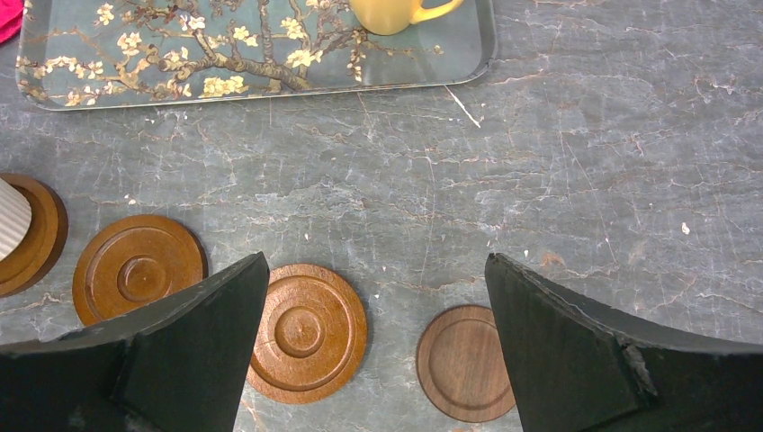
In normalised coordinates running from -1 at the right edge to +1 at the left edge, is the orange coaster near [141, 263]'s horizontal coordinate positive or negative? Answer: positive
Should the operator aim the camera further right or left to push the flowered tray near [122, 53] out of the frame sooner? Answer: right
